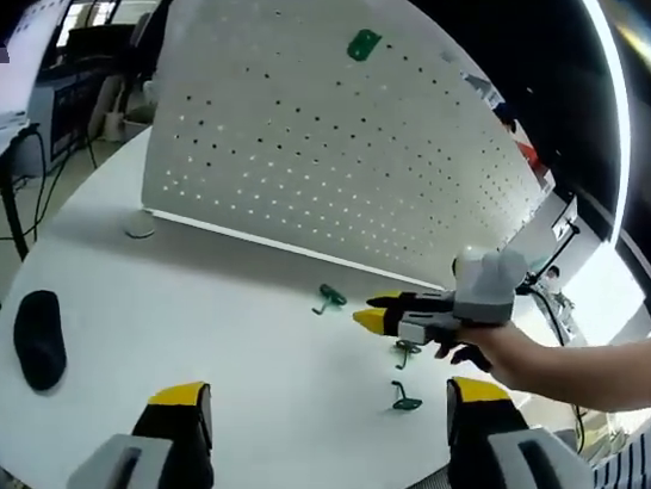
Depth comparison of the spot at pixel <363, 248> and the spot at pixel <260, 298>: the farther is the spot at pixel <363, 248>.
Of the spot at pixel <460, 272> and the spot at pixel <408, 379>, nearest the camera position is the spot at pixel <460, 272>.
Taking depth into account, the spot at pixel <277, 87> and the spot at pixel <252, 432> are 35.6 centimetres apart.
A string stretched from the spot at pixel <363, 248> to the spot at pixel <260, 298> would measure 20.7 centimetres.
